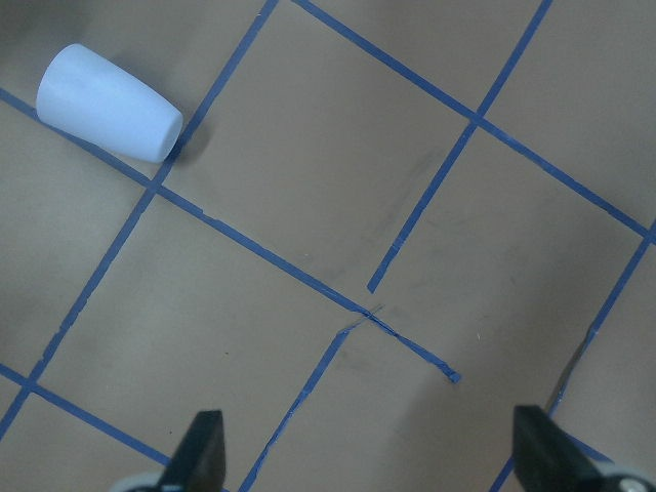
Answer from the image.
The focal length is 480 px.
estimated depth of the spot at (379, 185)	0.502 metres
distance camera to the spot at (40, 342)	0.482 metres
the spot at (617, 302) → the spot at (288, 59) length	0.444 metres
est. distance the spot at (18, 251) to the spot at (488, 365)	0.503 metres
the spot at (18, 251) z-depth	0.476 metres
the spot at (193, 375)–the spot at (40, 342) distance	0.156 metres
